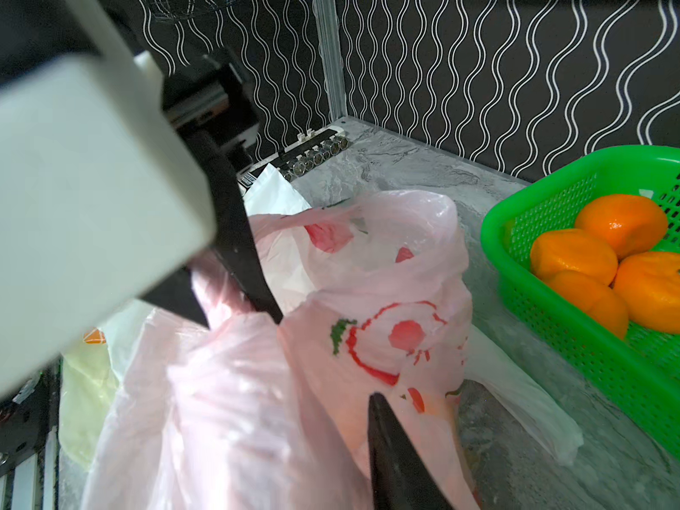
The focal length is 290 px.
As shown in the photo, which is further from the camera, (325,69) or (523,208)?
(325,69)

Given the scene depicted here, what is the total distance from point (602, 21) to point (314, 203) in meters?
0.445

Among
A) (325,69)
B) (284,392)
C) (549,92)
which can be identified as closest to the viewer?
(284,392)

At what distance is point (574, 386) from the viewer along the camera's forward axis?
0.288m

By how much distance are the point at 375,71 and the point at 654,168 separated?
522 mm

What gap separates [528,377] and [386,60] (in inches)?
24.22

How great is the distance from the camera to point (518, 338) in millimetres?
325

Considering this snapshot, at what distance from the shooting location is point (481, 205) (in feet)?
1.534

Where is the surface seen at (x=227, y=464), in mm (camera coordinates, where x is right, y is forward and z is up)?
(-27, 67, -46)

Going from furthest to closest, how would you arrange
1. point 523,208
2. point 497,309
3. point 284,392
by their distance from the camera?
point 497,309 → point 523,208 → point 284,392

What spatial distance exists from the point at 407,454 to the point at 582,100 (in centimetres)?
53.0

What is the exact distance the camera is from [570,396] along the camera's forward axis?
283 mm

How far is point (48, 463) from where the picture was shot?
298 mm

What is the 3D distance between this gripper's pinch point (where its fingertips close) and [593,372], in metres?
0.294

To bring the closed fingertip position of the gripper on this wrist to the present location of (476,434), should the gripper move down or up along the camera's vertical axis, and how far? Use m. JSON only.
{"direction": "down", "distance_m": 0.105}

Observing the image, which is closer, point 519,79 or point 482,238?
point 482,238

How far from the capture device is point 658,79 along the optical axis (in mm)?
352

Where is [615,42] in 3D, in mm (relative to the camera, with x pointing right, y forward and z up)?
(336, 362, 243)

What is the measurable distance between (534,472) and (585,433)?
2.33 inches

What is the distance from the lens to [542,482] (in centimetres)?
24.6

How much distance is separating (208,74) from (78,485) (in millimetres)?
400

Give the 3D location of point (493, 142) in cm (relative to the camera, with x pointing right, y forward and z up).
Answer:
(28.1, 53.6, 19.3)

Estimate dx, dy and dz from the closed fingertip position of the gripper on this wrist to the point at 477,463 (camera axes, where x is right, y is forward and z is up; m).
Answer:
(0.123, 0.162, -0.120)

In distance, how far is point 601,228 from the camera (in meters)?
0.339

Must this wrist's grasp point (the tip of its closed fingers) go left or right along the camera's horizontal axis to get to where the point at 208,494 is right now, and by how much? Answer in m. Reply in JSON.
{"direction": "left", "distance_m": 0.025}

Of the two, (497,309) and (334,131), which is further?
(334,131)

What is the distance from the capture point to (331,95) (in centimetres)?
78.3
